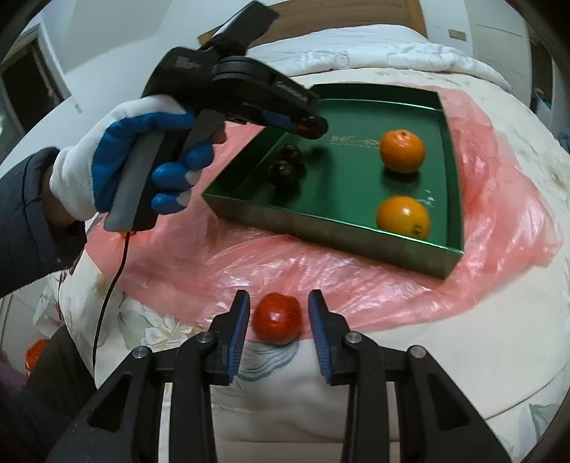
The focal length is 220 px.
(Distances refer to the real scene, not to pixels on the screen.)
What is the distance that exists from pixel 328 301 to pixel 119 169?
17.5cm

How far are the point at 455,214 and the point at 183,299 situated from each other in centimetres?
22.3

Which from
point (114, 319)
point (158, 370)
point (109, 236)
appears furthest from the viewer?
point (109, 236)

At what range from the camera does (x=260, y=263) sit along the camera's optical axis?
164 mm

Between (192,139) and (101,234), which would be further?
(101,234)

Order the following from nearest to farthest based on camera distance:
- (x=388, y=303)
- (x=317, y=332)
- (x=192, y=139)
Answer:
(x=317, y=332), (x=388, y=303), (x=192, y=139)

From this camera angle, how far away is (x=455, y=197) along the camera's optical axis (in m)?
0.123

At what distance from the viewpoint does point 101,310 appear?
7.93 inches

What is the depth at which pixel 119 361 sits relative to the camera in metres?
0.152

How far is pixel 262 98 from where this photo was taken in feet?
0.426

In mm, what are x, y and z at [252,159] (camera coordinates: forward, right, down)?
(249, -31, -94)

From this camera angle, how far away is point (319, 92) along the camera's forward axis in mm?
327

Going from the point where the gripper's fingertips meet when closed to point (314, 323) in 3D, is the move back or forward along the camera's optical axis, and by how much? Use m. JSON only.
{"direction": "back", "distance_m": 0.035}

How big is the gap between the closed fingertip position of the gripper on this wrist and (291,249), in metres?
0.047

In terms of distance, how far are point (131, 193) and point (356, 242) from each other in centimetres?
15.8

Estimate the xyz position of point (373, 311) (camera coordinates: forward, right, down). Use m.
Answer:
(0.120, 0.058, 0.044)

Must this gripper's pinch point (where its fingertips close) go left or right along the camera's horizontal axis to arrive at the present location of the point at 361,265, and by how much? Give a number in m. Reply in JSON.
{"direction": "right", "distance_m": 0.055}

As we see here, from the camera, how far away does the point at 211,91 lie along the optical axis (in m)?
0.113

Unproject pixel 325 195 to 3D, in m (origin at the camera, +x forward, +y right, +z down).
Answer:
(0.195, 0.043, -0.039)

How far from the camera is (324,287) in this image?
0.138 metres

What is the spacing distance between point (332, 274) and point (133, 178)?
0.152 m

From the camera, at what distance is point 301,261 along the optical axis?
15.5 centimetres

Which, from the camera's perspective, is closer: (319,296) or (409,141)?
(319,296)

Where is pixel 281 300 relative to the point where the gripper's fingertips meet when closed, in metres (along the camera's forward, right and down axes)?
(-0.011, 0.001, -0.002)

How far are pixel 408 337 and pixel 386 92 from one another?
0.349 meters

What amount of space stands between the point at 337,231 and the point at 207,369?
4.40 inches
